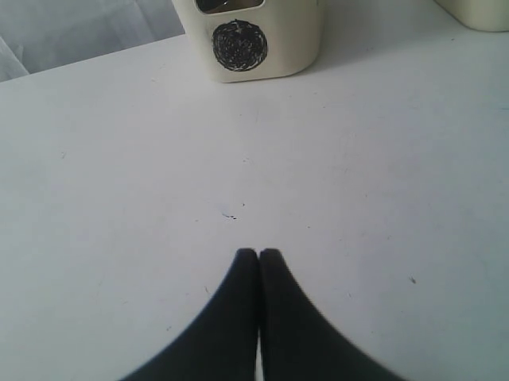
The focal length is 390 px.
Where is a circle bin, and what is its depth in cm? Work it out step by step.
Pixel: (254, 39)
Opposite edges: (191, 41), (320, 41)
Size in the image = 320 - 191 = 129 px
Physical size ≈ 15.5 cm
Depth = focal length · physical size / size in the image = 390 · 15.5 / 129 = 46.9 cm
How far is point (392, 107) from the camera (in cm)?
39.0
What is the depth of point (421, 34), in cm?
48.5
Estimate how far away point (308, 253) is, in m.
0.28
